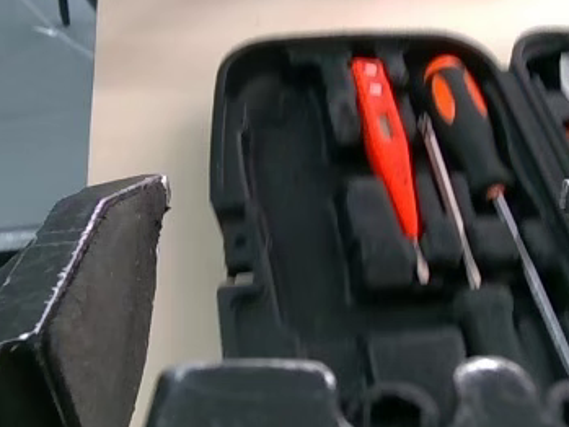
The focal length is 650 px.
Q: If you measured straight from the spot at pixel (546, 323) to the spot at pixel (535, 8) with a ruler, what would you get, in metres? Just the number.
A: 0.231
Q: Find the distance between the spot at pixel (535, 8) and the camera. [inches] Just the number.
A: 15.2
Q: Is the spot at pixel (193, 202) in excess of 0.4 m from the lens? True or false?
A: false
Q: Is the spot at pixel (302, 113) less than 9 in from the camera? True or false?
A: false
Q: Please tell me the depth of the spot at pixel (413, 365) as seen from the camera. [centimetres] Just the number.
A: 22.1
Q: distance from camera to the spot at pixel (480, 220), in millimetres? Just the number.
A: 260
